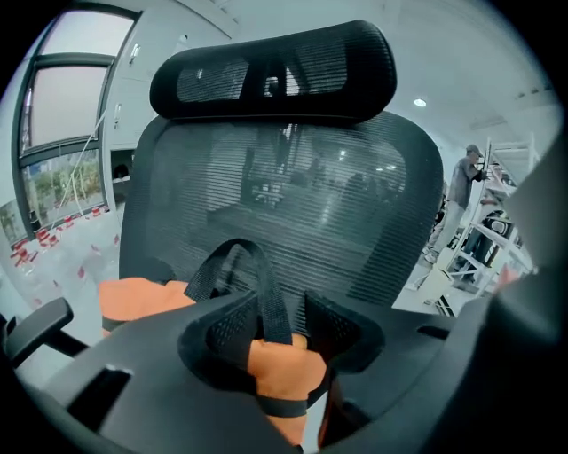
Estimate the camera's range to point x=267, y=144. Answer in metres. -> Roughly 0.142 metres from the viewpoint.
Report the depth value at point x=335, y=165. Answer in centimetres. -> Depth: 12.7 centimetres.
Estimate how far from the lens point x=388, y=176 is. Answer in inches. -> Maybe 4.7 inches.
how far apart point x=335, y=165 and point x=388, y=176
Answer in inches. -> About 2.4 inches apart.
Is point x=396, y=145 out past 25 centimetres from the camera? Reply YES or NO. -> NO.
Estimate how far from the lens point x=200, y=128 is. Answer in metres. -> Approximately 0.160 metres.
